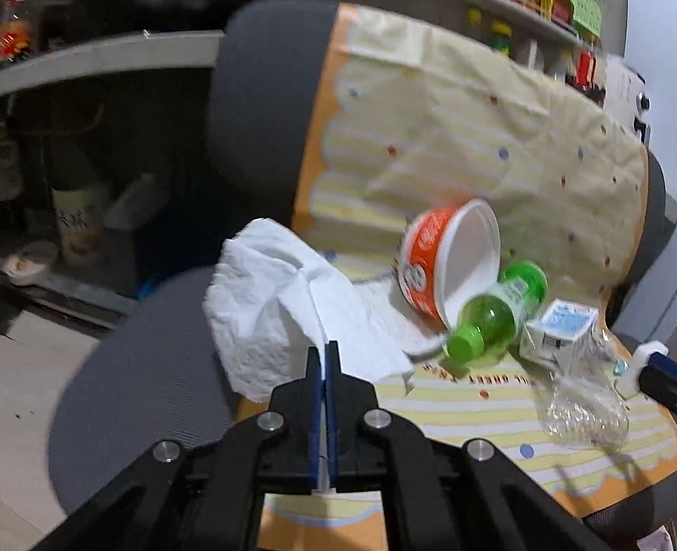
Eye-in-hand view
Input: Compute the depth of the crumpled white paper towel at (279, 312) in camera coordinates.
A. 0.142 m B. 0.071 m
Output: A
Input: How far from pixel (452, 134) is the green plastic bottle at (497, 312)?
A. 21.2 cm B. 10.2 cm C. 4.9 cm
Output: A
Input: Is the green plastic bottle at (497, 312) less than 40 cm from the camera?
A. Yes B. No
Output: A
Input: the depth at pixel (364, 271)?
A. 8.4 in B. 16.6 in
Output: B
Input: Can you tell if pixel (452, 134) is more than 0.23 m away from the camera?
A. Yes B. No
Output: A
